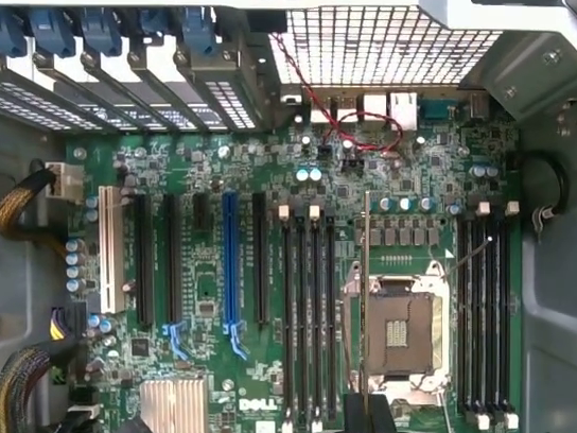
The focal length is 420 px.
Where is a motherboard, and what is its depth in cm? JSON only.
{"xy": [213, 260], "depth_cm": 29.7}
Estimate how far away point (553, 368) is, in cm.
26.7
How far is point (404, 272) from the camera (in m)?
0.301
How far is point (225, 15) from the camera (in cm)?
17.7
